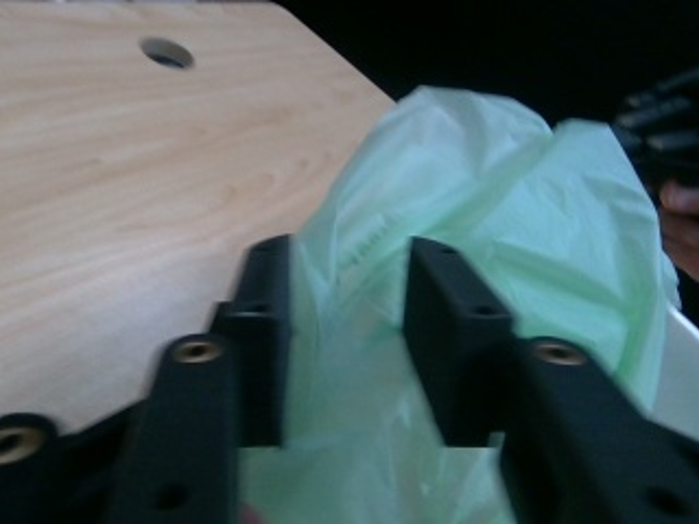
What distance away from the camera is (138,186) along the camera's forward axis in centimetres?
30.7

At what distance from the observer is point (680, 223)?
30.5 centimetres

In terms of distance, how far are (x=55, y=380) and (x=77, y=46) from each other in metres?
0.295

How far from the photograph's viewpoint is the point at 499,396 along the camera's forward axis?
3.14 inches

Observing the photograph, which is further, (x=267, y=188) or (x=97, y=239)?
(x=267, y=188)

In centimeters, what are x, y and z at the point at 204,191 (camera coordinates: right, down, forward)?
(-10.6, -5.1, 33.5)

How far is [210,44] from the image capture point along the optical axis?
47.2 centimetres

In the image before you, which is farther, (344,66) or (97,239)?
(344,66)

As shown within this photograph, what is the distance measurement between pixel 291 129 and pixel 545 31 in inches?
20.20

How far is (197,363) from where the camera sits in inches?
2.61

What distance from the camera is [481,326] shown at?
0.254 feet

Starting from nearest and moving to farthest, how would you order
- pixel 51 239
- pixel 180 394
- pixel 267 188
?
pixel 180 394
pixel 51 239
pixel 267 188

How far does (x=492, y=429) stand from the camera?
8.3 cm

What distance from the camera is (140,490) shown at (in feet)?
0.148

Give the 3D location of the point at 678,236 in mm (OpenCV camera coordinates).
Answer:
(202, -15, 311)

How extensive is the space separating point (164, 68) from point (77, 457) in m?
0.422

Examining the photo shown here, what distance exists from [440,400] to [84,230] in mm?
254
